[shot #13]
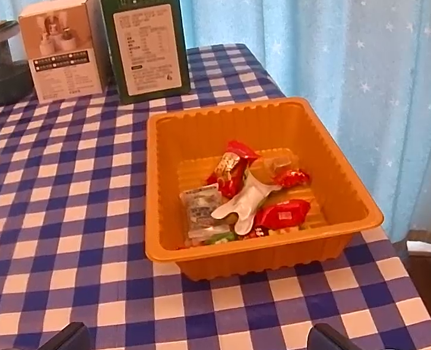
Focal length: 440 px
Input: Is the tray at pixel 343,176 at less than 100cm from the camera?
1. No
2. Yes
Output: 2.
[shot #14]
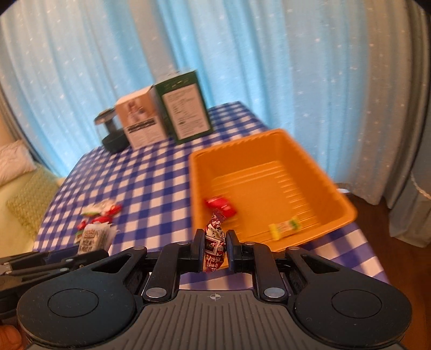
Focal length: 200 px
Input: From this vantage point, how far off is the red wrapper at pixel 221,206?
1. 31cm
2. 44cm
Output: 1.
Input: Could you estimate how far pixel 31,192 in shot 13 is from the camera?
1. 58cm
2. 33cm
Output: 1.
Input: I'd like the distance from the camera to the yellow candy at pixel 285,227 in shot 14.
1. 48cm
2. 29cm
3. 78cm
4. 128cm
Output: 2.
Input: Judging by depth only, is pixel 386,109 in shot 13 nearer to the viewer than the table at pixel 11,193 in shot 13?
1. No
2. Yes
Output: 1.
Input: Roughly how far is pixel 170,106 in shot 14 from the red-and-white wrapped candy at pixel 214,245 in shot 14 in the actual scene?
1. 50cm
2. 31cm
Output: 1.
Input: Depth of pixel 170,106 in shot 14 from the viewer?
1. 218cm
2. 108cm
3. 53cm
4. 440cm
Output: 3.
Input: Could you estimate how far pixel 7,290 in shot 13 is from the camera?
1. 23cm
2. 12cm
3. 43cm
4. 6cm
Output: 3.
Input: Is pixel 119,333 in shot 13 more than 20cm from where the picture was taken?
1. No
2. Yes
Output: 2.
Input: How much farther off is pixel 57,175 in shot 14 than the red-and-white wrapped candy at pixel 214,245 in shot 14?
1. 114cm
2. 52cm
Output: 1.
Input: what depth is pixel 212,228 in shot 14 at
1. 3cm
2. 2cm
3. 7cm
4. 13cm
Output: 4.
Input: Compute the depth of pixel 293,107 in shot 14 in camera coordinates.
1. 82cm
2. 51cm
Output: 1.
